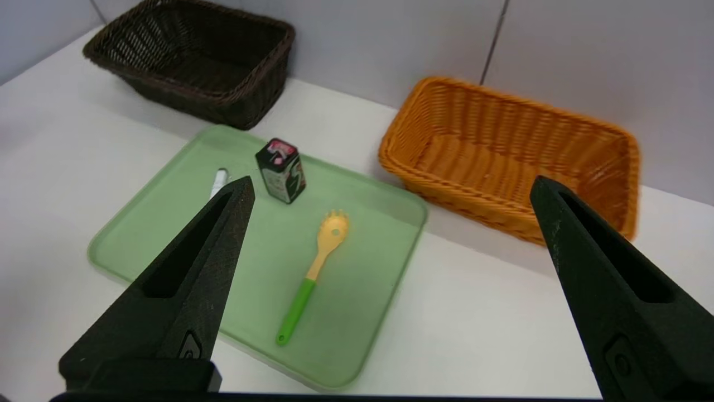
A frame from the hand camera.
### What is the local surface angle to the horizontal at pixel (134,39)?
approx. 81°

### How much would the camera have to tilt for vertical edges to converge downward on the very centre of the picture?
approx. 35°

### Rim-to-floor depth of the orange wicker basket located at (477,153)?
approx. 82mm

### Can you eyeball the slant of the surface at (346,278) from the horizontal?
approx. 0°

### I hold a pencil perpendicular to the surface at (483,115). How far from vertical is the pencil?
approx. 79°

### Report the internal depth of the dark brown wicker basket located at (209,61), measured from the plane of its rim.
approx. 92mm

